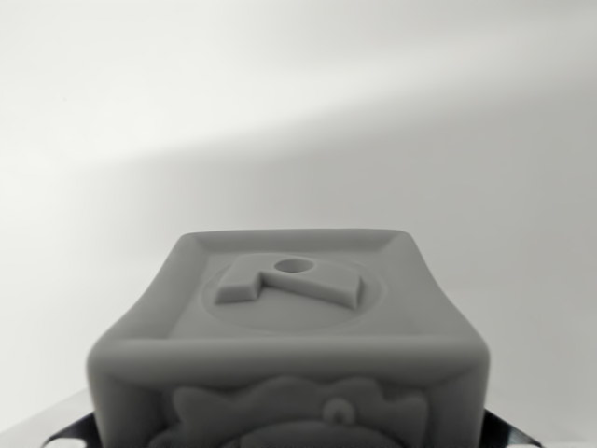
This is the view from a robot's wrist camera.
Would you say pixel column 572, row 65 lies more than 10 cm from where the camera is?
Yes

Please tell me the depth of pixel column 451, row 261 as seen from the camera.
17.5 cm

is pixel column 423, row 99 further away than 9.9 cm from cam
Yes

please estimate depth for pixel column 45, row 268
17.6 cm

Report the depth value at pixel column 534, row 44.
15.4 cm

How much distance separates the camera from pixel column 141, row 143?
16.3 cm

